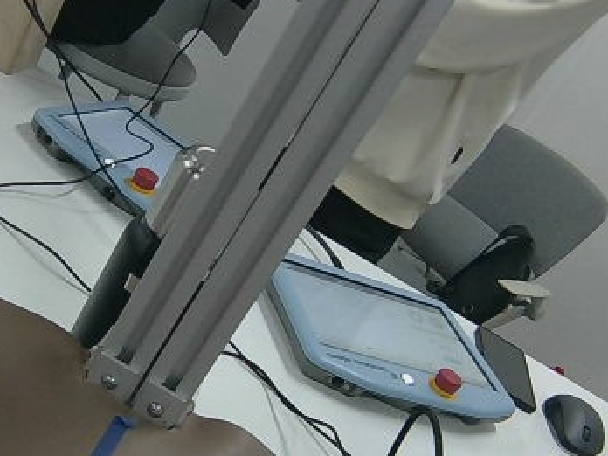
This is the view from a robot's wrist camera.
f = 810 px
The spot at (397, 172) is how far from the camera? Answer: 54.3 in
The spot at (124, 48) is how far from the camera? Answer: 61.4 in
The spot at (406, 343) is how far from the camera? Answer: 38.3 in
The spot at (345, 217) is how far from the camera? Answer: 57.0 in
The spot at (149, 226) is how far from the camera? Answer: 19.9 in
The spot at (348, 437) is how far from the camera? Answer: 31.1 in
